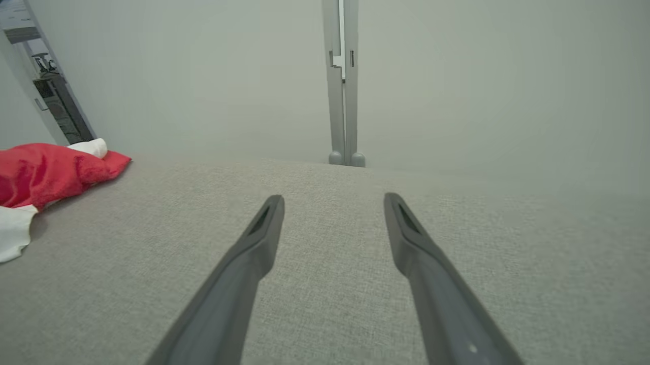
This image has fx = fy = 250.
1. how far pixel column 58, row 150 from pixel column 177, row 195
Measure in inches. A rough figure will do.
Approximately 8 in.
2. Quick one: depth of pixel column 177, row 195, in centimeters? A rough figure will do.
Roughly 33 cm from the viewpoint.
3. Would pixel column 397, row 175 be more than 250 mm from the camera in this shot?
Yes
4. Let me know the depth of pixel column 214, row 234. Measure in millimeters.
The depth is 261 mm.
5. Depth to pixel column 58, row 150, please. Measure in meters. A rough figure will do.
It's about 0.35 m away.
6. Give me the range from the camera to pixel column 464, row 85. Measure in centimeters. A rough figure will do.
Close to 55 cm.
